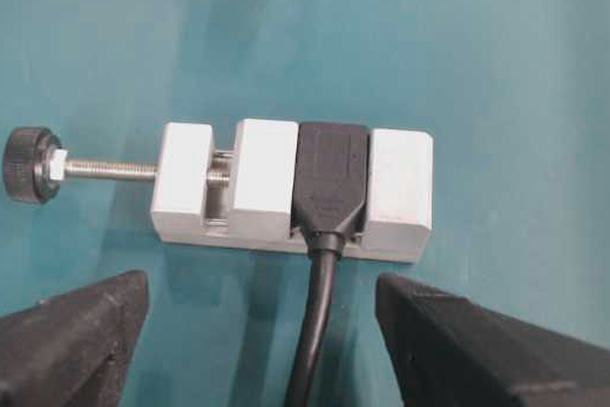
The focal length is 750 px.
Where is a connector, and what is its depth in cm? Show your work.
Pixel: (330, 194)
Edge pixels: (293, 186), (366, 192)
Span in the image = √((366 - 293)² + (192 - 186)²) = 73 px
True span ≈ 1.6 cm
Distance = focal length · true span / span in the image = 750 · 1.6 / 73 = 16.4 cm
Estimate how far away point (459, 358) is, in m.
0.114
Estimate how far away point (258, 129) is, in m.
0.173
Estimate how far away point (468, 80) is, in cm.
20.4
